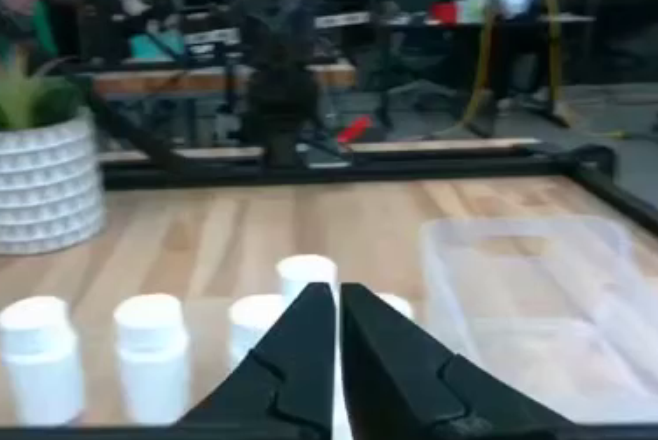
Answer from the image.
Width across the round cap at pixel (149, 314), please. [cm] 3.6
